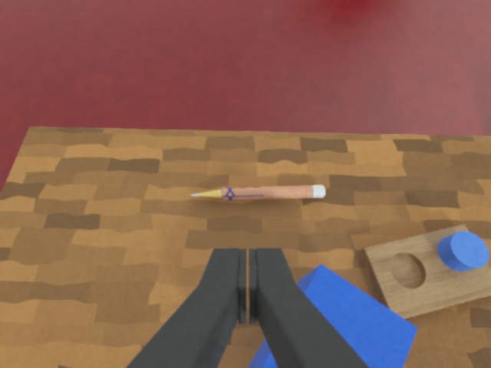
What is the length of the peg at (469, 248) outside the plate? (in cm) 1.2 centimeters
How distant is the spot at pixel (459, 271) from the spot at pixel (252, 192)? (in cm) 13.1 centimeters
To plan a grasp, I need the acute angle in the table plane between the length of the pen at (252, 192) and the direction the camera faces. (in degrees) 86 degrees
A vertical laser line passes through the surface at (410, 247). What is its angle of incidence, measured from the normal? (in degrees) 0 degrees
